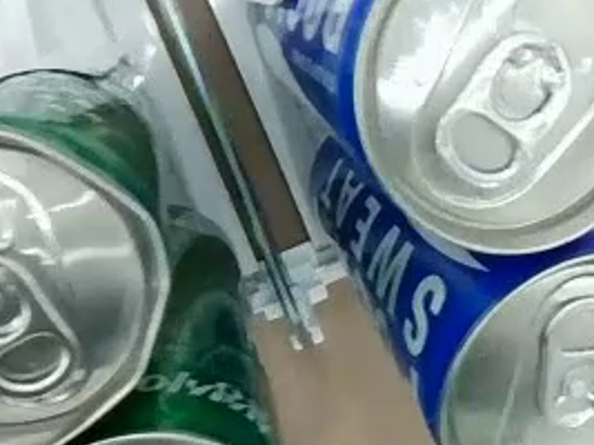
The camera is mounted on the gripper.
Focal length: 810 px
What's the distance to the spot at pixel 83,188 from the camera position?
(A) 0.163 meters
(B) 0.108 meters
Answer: B
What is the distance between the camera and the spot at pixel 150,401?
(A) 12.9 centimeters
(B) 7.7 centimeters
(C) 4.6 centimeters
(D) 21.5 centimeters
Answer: A
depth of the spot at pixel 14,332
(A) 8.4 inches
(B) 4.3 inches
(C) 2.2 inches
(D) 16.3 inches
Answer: B
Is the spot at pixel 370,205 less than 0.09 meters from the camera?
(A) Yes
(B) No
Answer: B
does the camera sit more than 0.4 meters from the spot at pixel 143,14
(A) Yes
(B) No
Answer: B
